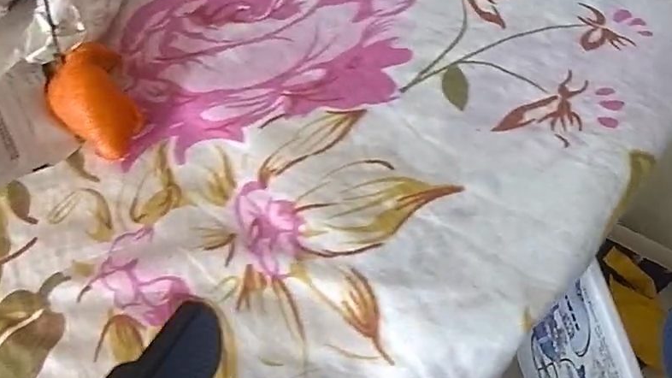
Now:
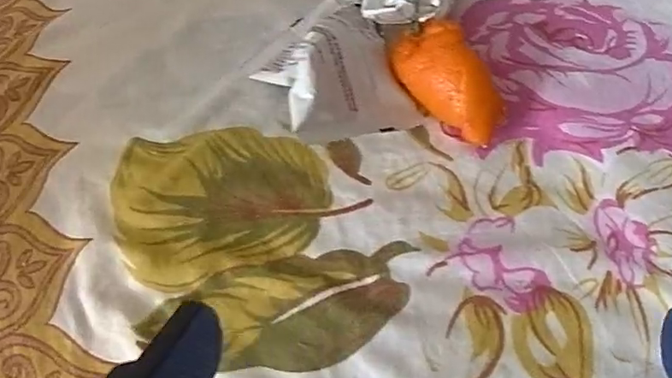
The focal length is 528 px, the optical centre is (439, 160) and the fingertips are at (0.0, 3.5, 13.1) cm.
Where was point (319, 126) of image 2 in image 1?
out of view
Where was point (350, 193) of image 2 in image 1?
[22, 236]
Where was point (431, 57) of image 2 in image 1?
[62, 86]
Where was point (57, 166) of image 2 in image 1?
out of view
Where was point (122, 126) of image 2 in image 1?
out of view
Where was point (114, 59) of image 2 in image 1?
out of view
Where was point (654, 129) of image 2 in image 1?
[312, 87]
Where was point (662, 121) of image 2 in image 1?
[324, 75]
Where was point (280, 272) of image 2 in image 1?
out of view
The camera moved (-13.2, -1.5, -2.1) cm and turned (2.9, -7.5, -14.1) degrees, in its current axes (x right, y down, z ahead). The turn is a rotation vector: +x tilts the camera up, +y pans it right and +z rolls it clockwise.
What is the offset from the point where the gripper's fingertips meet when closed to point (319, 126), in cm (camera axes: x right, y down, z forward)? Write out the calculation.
Match in image 1: out of view, so can't triangulate
Depth by eye ≈ 22.0 cm
Right of the camera = (x - centre x) · depth / focal length = (319 - 439) · 22.0 / 528 = -5.0 cm
Down from the camera = (y - centre y) · depth / focal length = (126 - 160) · 22.0 / 528 = -1.4 cm
Offset = (right, down, depth) - fingertips = (-5.0, -1.4, 22.0) - (0.0, 3.5, 13.1) = (-5.0, -4.9, 8.9) cm
If I closed now, would that point be between the fingertips? no
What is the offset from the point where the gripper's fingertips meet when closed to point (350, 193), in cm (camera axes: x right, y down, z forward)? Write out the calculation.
Match in image 1: (22, 236)
Lens distortion: too large to triangulate
Depth by eye ≈ 22.7 cm
Right of the camera = (x - centre x) · depth / focal length = (350 - 439) · 22.7 / 528 = -3.8 cm
Down from the camera = (y - centre y) · depth / focal length = (193 - 160) · 22.7 / 528 = 1.4 cm
Offset = (right, down, depth) - fingertips = (-3.8, 1.4, 22.7) - (0.0, 3.5, 13.1) = (-3.8, -2.1, 9.6) cm
If I closed now, would that point be between the fingertips? no
